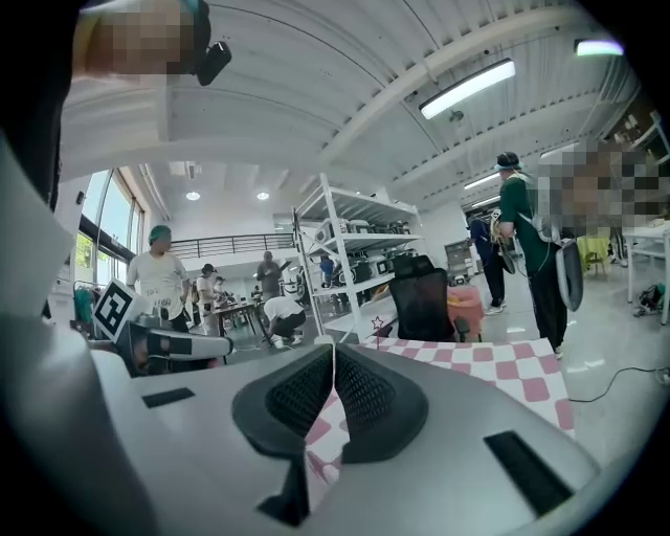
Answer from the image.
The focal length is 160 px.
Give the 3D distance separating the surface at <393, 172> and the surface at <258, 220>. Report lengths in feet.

20.5 feet

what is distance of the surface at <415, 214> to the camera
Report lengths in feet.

7.9 feet

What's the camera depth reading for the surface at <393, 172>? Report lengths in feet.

9.5 feet

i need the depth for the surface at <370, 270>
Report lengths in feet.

5.6 feet

